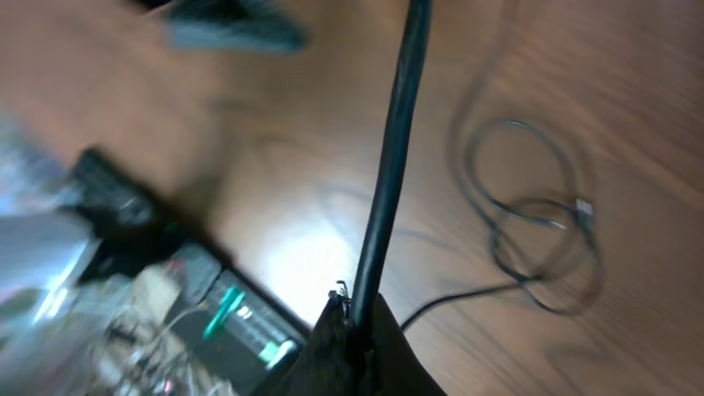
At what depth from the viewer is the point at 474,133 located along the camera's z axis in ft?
1.386

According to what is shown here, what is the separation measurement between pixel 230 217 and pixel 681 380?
22.03 inches

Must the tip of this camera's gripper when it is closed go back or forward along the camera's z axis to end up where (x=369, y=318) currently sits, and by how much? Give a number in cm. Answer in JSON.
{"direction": "back", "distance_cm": 1.7}

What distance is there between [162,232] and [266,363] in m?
0.229

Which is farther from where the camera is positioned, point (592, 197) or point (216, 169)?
point (216, 169)

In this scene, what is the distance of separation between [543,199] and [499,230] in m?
0.059

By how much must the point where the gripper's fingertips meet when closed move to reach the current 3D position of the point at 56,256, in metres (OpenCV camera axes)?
(-0.277, 0.023, 0.241)

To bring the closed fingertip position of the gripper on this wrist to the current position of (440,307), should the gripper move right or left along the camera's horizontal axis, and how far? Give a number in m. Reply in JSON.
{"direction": "right", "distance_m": 0.112}

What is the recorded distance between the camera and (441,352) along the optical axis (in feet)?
1.430

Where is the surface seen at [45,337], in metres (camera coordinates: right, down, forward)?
(-1.123, 0.522, 1.310)

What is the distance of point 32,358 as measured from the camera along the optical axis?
131.6 centimetres

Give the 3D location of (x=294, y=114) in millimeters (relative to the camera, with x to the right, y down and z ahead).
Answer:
(-73, -109, 480)

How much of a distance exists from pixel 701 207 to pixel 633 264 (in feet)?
0.282

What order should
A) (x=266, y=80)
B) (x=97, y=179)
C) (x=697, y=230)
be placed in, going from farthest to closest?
(x=97, y=179), (x=266, y=80), (x=697, y=230)

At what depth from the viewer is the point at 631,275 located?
0.383 meters

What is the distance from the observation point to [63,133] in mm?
586

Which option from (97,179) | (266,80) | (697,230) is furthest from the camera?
(97,179)

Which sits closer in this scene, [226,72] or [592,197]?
[592,197]

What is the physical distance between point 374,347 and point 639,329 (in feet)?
1.500

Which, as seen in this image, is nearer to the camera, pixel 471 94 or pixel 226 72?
pixel 471 94

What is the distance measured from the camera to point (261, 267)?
0.497 meters

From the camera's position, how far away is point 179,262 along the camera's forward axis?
495mm

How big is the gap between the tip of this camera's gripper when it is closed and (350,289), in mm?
381

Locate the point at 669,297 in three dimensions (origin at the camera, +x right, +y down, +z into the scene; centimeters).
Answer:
(34.0, 10.7, 37.5)

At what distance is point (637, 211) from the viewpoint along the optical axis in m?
0.381

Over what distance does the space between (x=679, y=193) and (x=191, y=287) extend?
592mm

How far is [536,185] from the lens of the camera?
0.406 metres
